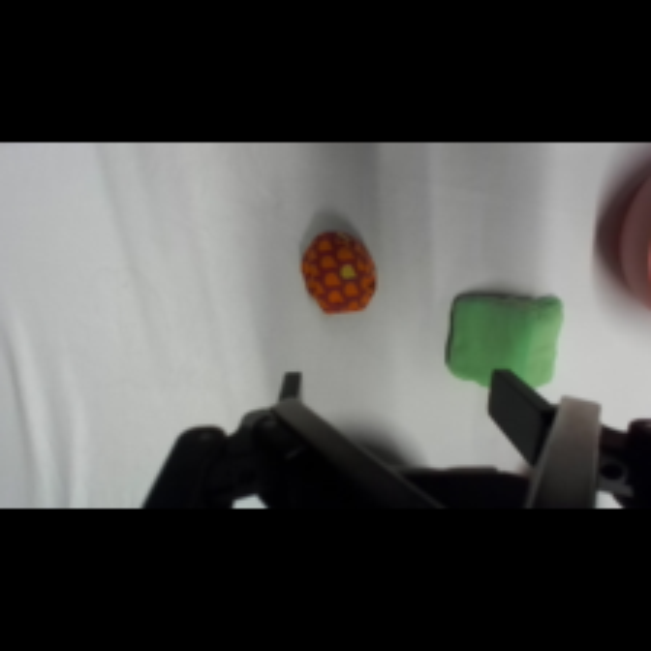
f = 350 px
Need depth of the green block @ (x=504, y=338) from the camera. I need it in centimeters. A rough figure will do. Looks like 30 cm.
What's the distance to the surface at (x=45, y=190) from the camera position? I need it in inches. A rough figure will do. Maybe 12 in.
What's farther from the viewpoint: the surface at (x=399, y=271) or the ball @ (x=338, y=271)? The surface at (x=399, y=271), by depth.
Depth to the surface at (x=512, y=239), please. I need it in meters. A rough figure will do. I'd estimate 0.32 m.
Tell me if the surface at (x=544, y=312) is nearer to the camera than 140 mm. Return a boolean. False
